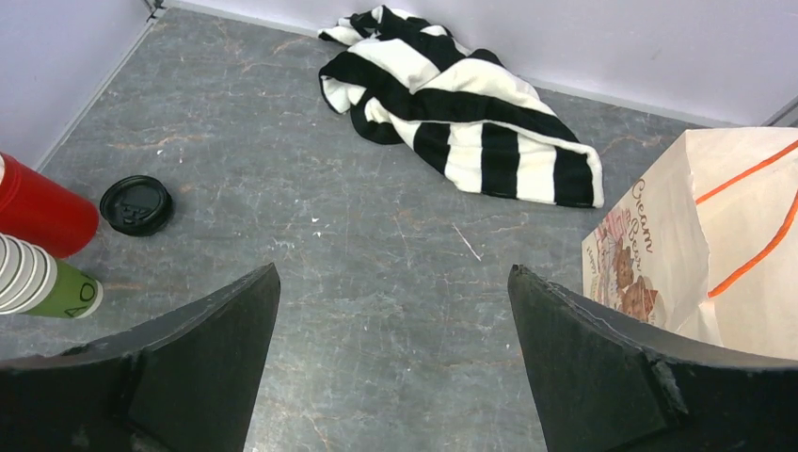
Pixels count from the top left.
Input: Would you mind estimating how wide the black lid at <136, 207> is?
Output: 93 mm
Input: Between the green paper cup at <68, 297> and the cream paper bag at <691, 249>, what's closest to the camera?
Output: The cream paper bag
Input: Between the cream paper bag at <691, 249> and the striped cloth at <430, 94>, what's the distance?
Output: 435 mm
